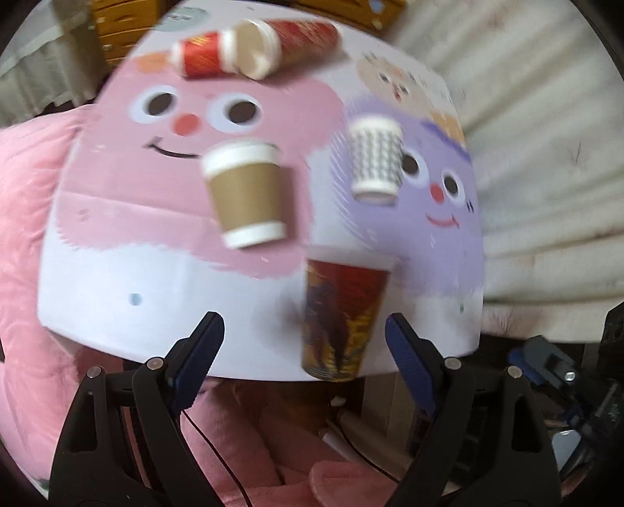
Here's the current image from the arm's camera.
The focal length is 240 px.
Operator: To stack the brown paper cup located at (246, 195) on top of the grey checked cup located at (374, 160), which way across the picture must the brown paper cup located at (246, 195) be moved, left or right?
Robot: right
Operator: Which object has less sideways clearance from the picture's right border, the grey checked cup located at (374, 160) or the brown paper cup located at (246, 195)?
Robot: the grey checked cup
Operator: Going from the top of the image toward the bottom, which do you get to later: the printed red-and-yellow plastic cup located at (339, 316) or the brown paper cup located at (246, 195)?
Robot: the printed red-and-yellow plastic cup
